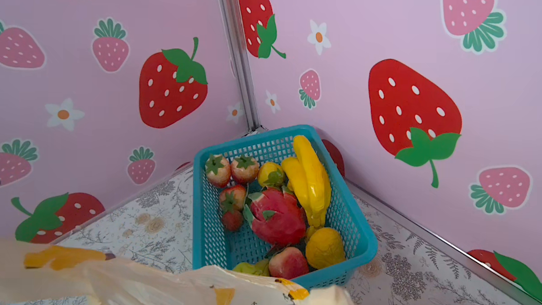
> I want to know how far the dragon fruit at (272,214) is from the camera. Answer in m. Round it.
0.50 m from the camera.
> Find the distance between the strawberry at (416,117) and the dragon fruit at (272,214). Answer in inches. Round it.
About 11 in apart.
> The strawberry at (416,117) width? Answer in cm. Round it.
Looks like 18 cm.
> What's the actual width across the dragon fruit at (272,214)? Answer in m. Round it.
roughly 0.09 m
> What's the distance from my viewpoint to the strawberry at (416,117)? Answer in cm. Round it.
About 51 cm.
